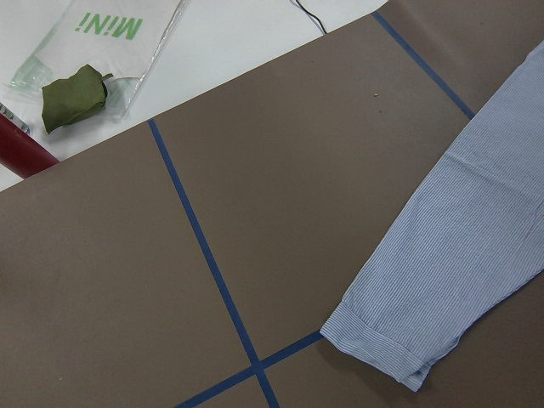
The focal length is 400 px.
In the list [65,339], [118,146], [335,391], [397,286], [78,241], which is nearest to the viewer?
[335,391]

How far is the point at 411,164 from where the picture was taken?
20.56 inches

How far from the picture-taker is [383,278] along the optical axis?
0.464m

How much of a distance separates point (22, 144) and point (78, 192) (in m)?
0.157

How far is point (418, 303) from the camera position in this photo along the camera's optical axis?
0.447 meters

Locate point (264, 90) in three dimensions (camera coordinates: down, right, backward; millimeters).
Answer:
(-178, -12, -608)

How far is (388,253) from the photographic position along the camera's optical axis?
0.476 meters

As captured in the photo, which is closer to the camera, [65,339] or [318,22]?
[65,339]

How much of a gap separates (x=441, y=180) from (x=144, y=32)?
0.688 m

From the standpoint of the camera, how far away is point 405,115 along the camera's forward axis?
0.555 m

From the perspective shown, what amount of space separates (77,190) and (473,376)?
0.561m

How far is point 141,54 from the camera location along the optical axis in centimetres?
82.3

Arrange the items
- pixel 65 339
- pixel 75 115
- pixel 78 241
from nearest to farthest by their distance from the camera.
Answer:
pixel 65 339
pixel 78 241
pixel 75 115

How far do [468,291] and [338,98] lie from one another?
0.316 meters

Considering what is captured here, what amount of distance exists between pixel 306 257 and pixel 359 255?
0.214ft

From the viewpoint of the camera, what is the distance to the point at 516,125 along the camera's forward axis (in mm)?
523

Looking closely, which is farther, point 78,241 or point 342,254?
point 78,241

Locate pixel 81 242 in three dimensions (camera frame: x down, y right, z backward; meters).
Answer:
(0.050, -0.263, -0.544)

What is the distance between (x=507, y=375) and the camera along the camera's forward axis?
408 mm

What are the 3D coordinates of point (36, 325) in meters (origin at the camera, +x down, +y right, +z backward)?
(0.152, -0.302, -0.503)

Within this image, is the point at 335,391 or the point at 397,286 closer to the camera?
the point at 335,391

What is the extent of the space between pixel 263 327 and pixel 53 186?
0.383 meters

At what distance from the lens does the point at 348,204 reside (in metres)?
0.512
